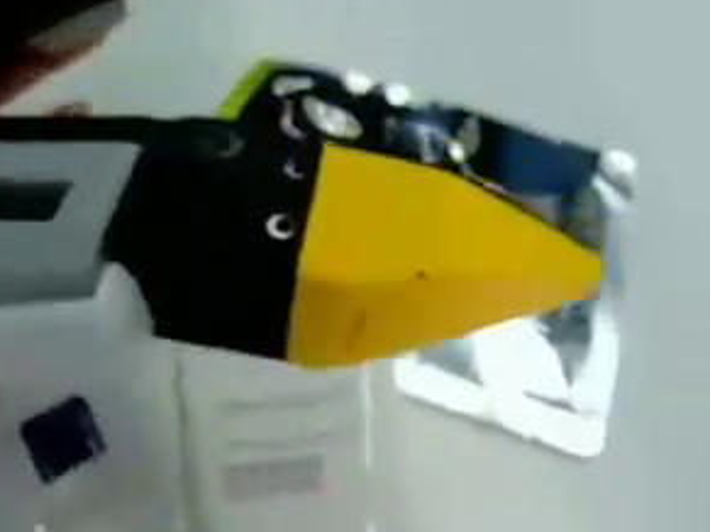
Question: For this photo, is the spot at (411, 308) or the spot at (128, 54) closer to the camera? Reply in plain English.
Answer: Closer: the spot at (411, 308)

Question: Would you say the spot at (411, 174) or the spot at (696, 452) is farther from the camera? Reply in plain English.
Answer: The spot at (696, 452).

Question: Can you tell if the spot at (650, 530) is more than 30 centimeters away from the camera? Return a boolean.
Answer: false

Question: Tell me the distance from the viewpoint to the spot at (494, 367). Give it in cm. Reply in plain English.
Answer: Close to 14.6 centimeters.

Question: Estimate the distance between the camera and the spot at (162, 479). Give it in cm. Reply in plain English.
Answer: That's 12.6 centimeters.

